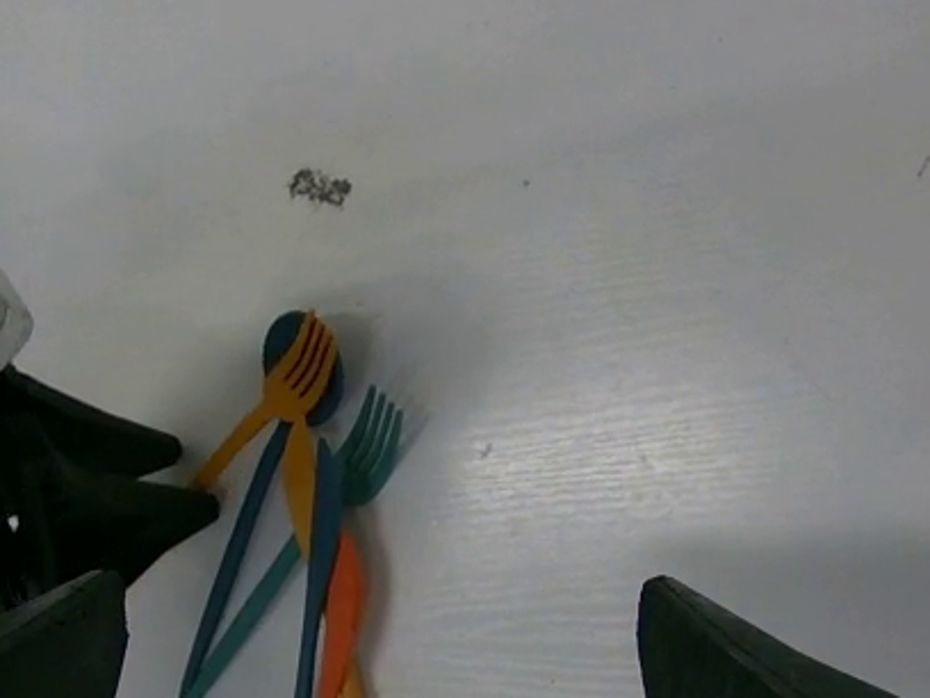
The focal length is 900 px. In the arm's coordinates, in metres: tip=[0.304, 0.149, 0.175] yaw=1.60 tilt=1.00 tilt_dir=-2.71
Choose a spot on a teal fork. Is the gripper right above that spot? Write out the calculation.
Teal fork: pixel (370, 452)
Where the gripper would land: (656, 548)
Error right in the image ≈ -0.104 m
Error up in the image ≈ 0.033 m
Image right, in the arm's axes = (cos(yaw), sin(yaw)) = (cos(1.60), sin(1.60)) = (-0.029, 1.000)
Image up, in the arm's axes = (-sin(yaw), cos(yaw)) = (-1.000, -0.029)
Move = error right × image right + error up × image up = -0.104 × (-0.029, 1.000) + 0.033 × (-1.000, -0.029) = (-0.030, -0.105) m
Goal = tip + move = (0.304, 0.149) + (-0.030, -0.105) = (0.274, 0.044) m
Length of the move = √((-0.030)² + (-0.105)²) = 0.109 m
Lined up (within 0.02 m)? 0.109 ≥ 0.02, so no
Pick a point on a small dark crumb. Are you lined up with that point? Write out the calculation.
Small dark crumb: pixel (308, 185)
Where the gripper would land: (656, 548)
Error right in the image ≈ -0.133 m
Error up in the image ≈ 0.138 m
Image right, in the arm's axes = (cos(yaw), sin(yaw)) = (cos(1.60), sin(1.60)) = (-0.029, 1.000)
Image up, in the arm's axes = (-sin(yaw), cos(yaw)) = (-1.000, -0.029)
Move = error right × image right + error up × image up = -0.133 × (-0.029, 1.000) + 0.138 × (-1.000, -0.029) = (-0.134, -0.137) m
Goal = tip + move = (0.304, 0.149) + (-0.134, -0.137) = (0.170, 0.012) m
Length of the move = √((-0.134)² + (-0.137)²) = 0.192 m
Lined up (within 0.02 m)? 0.192 ≥ 0.02, so no
